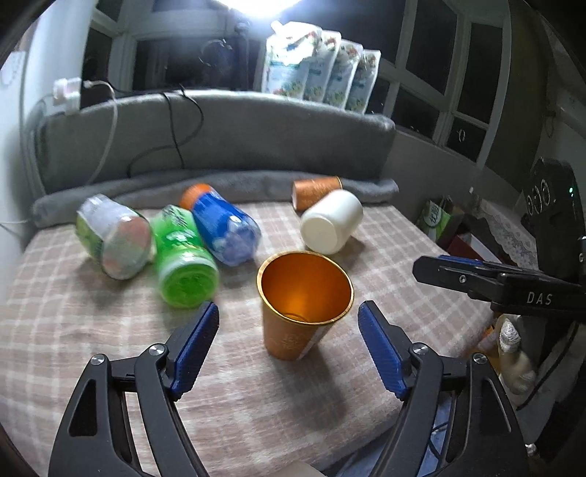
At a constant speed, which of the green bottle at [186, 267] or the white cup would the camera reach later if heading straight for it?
The white cup.

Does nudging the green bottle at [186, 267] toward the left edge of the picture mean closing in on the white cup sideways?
No.

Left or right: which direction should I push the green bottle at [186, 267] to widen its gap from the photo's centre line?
Left.

